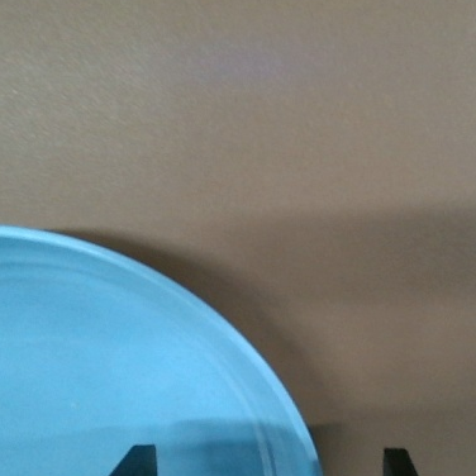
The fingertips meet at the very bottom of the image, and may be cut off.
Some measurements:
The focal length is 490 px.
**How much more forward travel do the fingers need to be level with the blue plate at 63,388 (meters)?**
Roughly 0.006 m ahead of the tips.

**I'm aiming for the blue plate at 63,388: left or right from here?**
Left, judging by the image.

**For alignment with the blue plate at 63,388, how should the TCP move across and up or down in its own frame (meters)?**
Move the gripper 0.072 m left and 0.026 m up.

